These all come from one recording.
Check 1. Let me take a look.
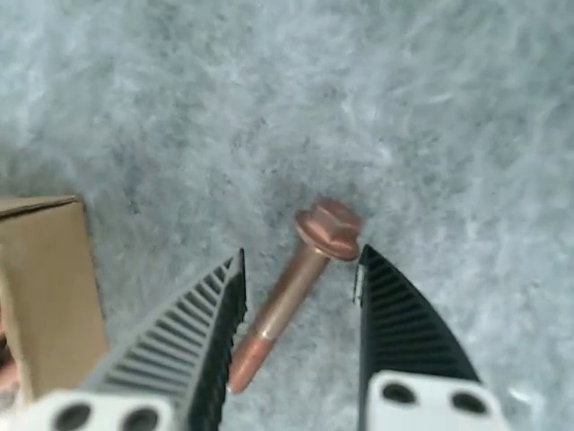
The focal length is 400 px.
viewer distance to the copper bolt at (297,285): 4.5 inches
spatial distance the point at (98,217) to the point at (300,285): 2.6 inches
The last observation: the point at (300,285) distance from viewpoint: 4.5 inches
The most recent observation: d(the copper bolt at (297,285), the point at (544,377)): 3.0 inches
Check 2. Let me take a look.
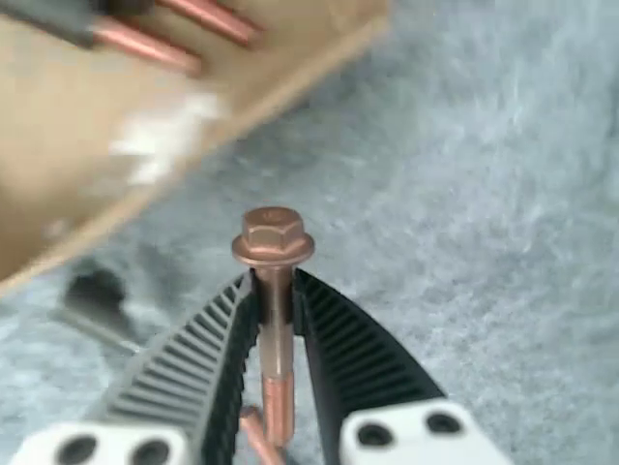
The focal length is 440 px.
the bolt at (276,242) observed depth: 4.3 inches
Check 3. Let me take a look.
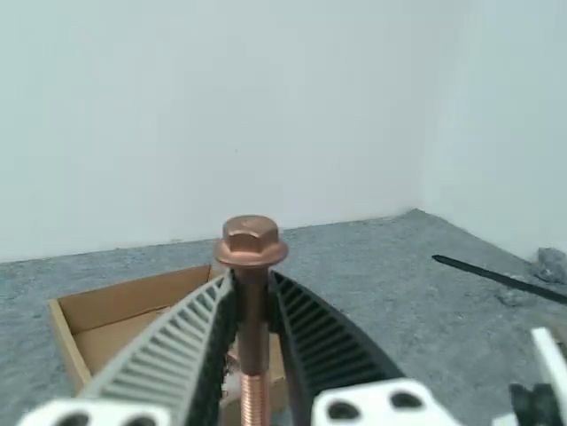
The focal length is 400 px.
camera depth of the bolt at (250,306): 4.7 inches
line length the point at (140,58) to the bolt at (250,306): 17.0 inches
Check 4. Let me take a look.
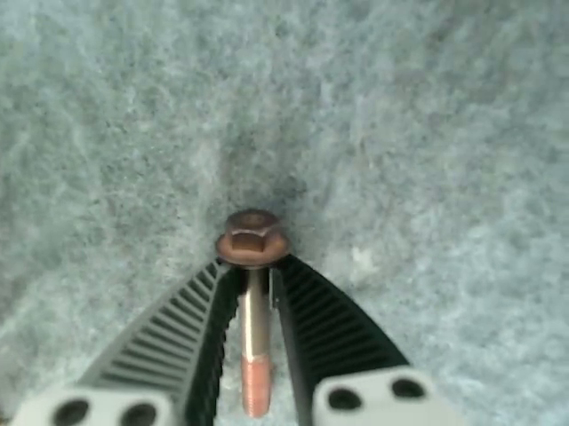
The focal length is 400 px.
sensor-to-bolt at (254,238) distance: 4.2 inches
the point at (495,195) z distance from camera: 4.3 inches
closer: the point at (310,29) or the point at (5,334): the point at (310,29)
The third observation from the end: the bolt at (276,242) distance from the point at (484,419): 5.3 inches
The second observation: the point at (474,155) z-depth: 5.8 inches
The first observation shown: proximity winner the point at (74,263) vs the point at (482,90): the point at (482,90)
